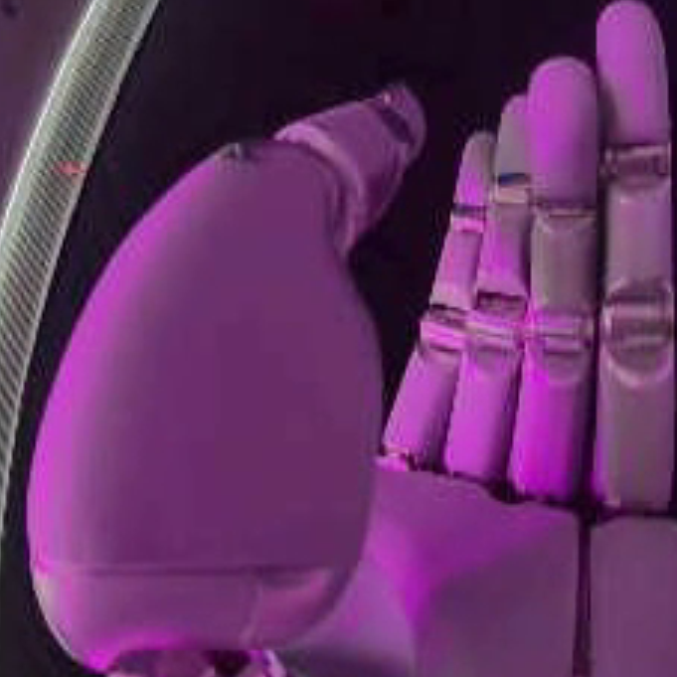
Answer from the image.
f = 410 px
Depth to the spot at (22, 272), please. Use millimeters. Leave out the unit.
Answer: 895
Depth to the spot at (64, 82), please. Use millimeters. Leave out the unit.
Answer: 864
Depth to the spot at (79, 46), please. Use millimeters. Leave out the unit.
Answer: 870
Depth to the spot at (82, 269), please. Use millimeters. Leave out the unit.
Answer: 908
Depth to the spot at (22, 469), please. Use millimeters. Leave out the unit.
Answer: 919
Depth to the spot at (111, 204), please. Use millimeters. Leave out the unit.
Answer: 896
